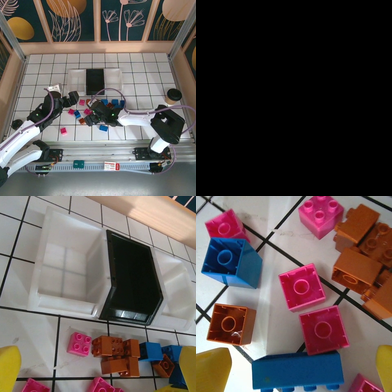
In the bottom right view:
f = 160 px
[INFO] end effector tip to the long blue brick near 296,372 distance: 0.03 metres
